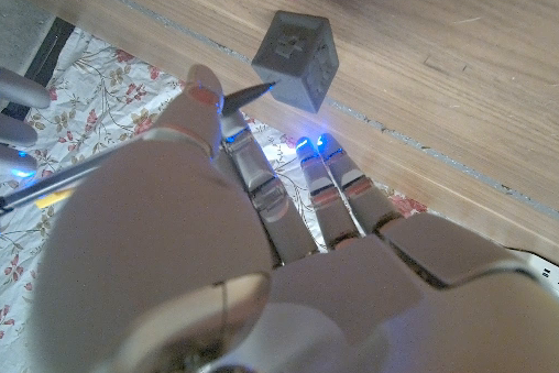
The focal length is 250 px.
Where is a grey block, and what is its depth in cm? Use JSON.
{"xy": [296, 61], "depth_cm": 20.8}
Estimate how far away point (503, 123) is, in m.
0.217
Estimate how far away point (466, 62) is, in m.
0.179
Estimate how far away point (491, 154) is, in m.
0.266
